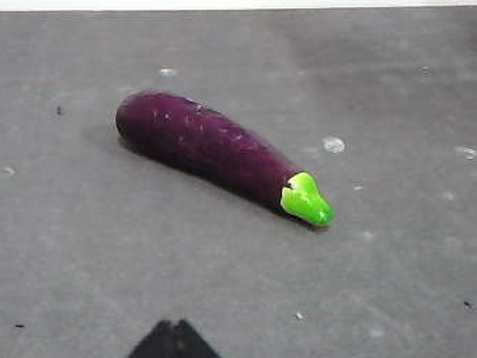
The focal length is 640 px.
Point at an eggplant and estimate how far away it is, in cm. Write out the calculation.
Location: (181, 134)
Edges: (217, 183), (241, 126)
Span in pixels = √((241 − 217)² + (183 − 126)²) = 62 px
Real span ≈ 3.9 cm
Depth = focal length × real span / span in pixels = 640 × 3.9 / 62 = 40.3 cm
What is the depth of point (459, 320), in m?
0.309
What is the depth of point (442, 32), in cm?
67.3
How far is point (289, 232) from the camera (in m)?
0.370
